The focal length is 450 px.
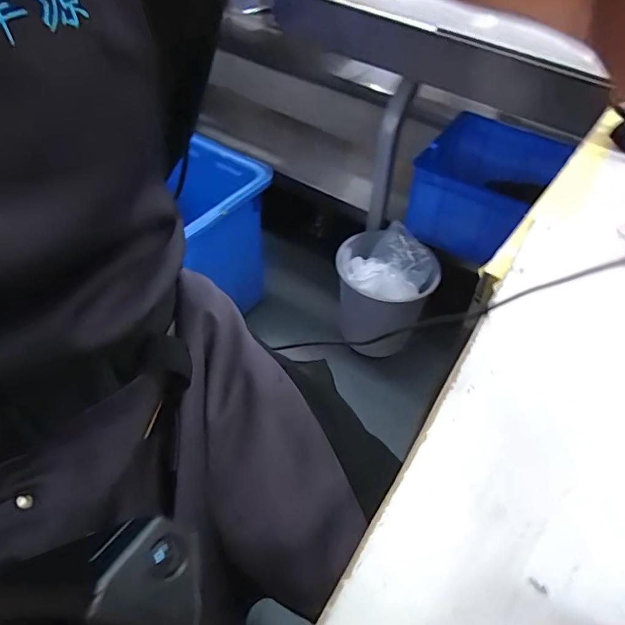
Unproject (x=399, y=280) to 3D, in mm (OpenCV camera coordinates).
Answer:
(219, -75, 1121)

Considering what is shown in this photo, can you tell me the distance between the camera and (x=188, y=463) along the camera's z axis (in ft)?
1.156

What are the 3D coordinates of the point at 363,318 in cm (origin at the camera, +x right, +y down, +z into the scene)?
(14.9, 2.2, 129.5)

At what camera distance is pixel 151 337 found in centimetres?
37.1

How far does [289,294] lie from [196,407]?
125.6 centimetres

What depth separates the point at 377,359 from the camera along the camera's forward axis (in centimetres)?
128.7

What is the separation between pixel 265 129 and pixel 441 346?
1066mm

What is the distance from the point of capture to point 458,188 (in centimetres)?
109.4

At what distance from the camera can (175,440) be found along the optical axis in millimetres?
356

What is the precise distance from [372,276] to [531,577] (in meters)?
0.882

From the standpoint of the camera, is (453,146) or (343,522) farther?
(453,146)

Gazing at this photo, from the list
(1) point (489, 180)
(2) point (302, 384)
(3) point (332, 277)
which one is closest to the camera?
(2) point (302, 384)

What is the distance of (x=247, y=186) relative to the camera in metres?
1.167

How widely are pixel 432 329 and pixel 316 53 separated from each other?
4.805 ft

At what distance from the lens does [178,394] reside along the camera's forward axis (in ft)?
1.214

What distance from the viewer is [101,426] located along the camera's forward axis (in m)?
0.322

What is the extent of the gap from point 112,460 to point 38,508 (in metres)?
0.055

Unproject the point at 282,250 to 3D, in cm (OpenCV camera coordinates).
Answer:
(-10.0, -21.4, 168.3)

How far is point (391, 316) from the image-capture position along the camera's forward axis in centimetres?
125.3

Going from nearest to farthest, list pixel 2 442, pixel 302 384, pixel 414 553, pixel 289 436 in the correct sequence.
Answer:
1. pixel 414 553
2. pixel 2 442
3. pixel 289 436
4. pixel 302 384

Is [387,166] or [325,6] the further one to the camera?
[387,166]

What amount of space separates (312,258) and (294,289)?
128 mm

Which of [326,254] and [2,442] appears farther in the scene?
[326,254]
